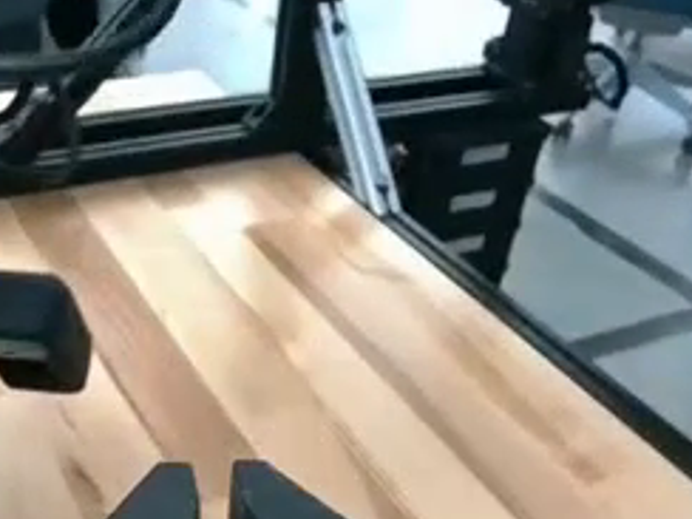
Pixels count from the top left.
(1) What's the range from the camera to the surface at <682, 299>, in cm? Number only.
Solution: 247.6
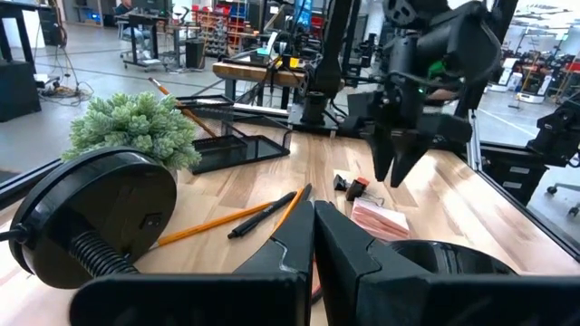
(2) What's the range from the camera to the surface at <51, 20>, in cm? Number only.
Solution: 364.0
